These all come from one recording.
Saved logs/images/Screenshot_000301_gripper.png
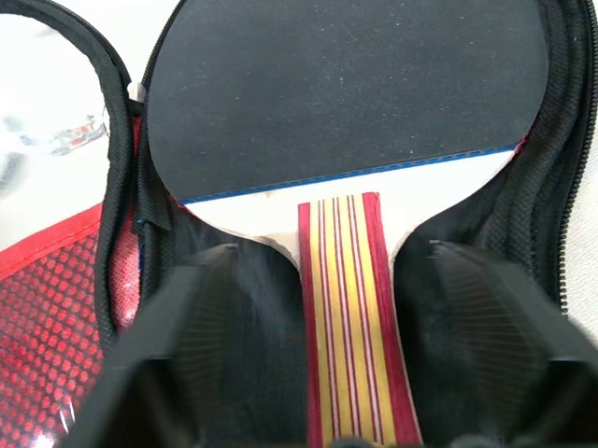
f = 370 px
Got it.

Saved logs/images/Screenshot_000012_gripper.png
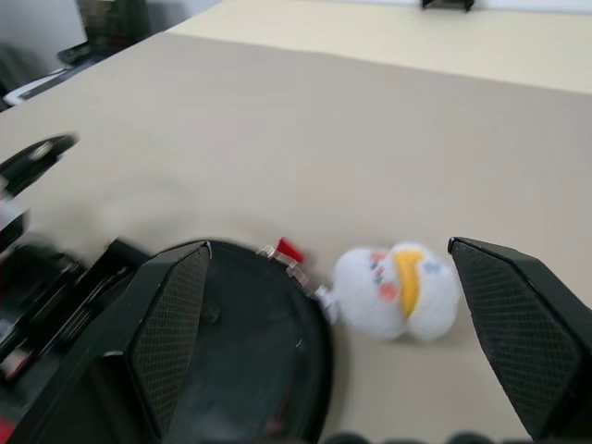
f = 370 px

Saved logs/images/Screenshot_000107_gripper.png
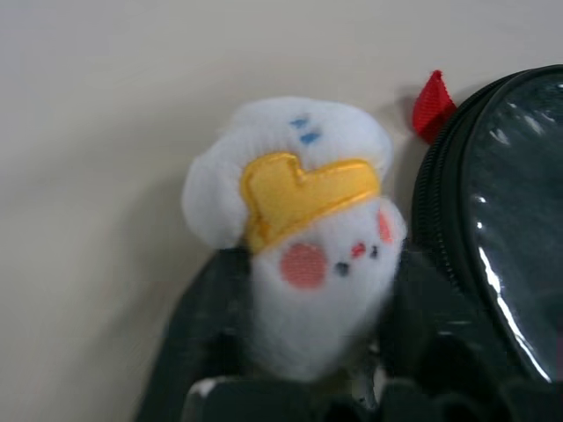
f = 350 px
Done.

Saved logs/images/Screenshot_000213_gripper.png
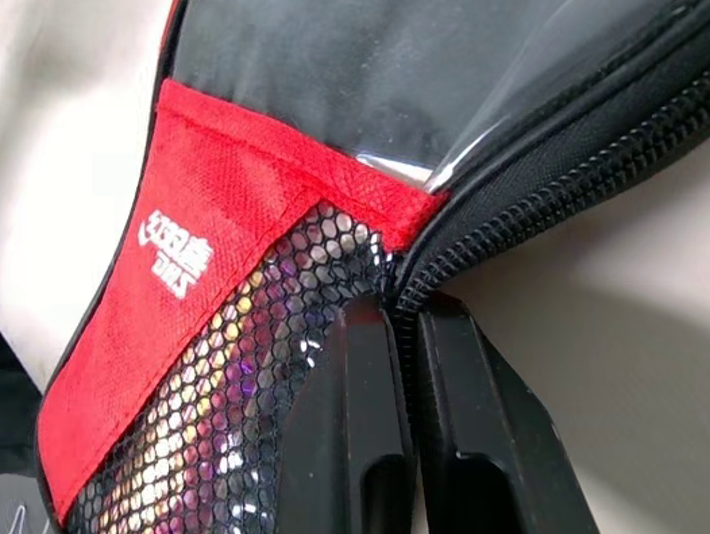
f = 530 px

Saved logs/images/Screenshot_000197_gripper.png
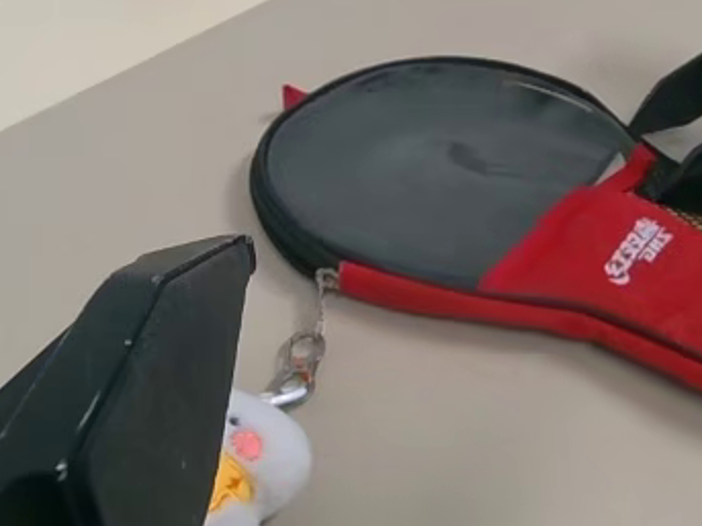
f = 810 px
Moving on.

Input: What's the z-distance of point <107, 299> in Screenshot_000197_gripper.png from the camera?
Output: roughly 8 cm
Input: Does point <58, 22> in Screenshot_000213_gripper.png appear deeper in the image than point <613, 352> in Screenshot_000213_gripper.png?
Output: yep
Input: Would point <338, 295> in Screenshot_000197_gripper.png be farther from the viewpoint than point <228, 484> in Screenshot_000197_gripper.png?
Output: yep
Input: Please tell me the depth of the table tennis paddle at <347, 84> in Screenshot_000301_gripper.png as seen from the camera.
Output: roughly 15 cm
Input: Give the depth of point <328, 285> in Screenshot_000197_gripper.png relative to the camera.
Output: roughly 34 cm
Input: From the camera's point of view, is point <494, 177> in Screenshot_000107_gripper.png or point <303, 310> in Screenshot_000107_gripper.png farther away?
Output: point <494, 177> in Screenshot_000107_gripper.png
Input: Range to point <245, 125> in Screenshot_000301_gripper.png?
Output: roughly 15 cm
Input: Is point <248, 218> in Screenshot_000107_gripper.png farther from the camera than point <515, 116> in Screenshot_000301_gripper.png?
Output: nope
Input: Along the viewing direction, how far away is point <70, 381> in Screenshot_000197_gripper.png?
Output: roughly 7 cm
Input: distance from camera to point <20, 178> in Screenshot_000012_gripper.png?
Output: roughly 18 cm
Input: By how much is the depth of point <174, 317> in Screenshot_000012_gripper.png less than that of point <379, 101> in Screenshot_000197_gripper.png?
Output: 37 cm
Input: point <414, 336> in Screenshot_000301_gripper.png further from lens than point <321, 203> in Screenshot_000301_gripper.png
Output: nope
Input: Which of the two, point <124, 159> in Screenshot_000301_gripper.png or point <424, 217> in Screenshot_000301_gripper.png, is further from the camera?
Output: point <124, 159> in Screenshot_000301_gripper.png
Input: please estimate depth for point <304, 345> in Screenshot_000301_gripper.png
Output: roughly 11 cm
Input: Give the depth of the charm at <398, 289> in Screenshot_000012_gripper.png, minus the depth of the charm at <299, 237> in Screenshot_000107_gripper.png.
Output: 11 cm
